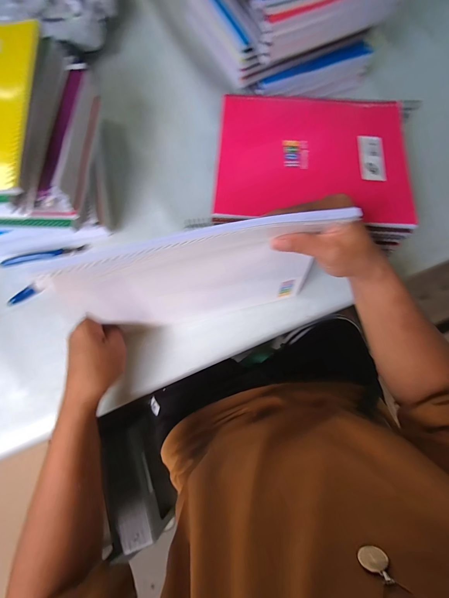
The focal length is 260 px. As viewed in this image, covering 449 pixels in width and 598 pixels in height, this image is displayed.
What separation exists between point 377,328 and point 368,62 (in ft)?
1.562

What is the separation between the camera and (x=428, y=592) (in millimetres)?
149

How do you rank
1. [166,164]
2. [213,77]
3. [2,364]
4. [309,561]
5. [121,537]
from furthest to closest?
[121,537] > [213,77] > [166,164] > [2,364] > [309,561]

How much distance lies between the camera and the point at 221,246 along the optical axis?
0.377 m

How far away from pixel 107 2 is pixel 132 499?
122.6cm

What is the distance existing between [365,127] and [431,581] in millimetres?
456

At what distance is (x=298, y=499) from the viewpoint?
0.217m

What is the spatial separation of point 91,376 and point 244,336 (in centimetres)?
19.9

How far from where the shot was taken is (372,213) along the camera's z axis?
0.328 metres

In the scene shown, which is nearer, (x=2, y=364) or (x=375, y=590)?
(x=375, y=590)

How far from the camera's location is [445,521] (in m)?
0.170

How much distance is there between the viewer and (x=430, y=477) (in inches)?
7.84

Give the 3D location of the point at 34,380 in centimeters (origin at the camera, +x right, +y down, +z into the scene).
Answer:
(-25.5, 10.9, 35.4)

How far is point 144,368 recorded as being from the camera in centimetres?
34.4

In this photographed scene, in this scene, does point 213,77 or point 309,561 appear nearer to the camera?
point 309,561

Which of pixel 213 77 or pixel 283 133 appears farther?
pixel 213 77

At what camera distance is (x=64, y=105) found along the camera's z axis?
0.330m

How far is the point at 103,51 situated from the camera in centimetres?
49.6

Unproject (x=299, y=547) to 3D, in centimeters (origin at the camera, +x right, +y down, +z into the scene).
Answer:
(5.2, 17.4, 18.3)

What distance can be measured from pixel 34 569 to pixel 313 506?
253 millimetres

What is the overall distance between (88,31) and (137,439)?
3.435ft

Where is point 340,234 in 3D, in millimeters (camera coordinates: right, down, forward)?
(103, -57, 234)

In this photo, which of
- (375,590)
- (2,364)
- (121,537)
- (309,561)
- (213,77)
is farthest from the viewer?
(121,537)
